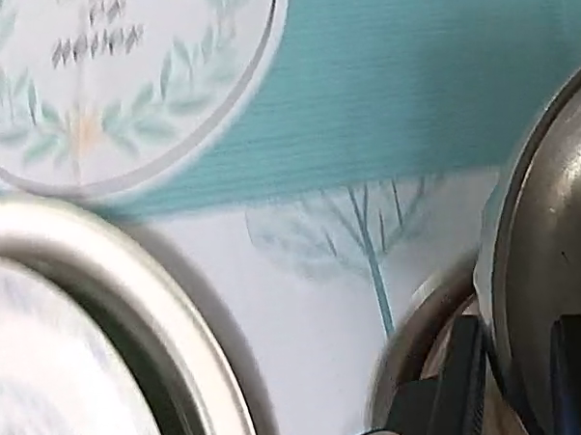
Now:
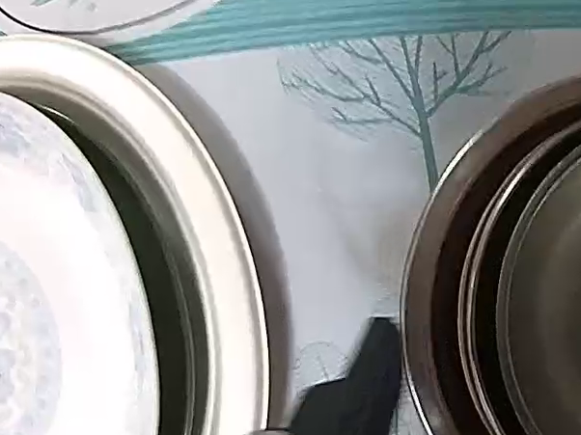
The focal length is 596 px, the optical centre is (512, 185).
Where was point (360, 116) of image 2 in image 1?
[321, 266]
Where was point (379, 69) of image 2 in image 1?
[333, 221]
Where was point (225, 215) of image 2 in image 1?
[218, 365]
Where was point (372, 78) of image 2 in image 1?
[327, 230]
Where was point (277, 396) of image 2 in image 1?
out of view
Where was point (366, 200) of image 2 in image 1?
[331, 337]
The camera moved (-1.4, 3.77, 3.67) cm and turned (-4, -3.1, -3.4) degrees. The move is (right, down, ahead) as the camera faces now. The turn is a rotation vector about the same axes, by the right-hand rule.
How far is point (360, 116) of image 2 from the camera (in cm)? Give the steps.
Match in image 1: (321, 266)
Lens distortion: too large to triangulate
Estimated depth ~ 21.2 cm
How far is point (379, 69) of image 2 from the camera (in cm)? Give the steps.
Match in image 1: (333, 221)
Lens distortion: too large to triangulate
Estimated depth ~ 21.7 cm
